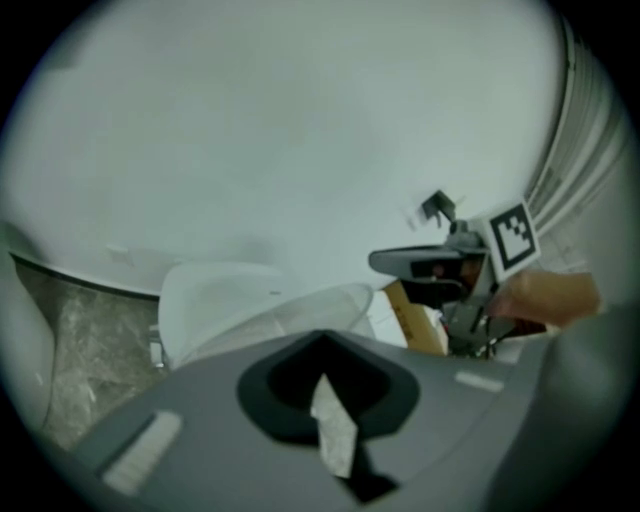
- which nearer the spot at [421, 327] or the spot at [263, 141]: the spot at [263, 141]
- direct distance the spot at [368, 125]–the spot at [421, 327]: 143.6 cm
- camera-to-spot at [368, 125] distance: 25.6 cm
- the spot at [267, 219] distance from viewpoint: 39.1 cm
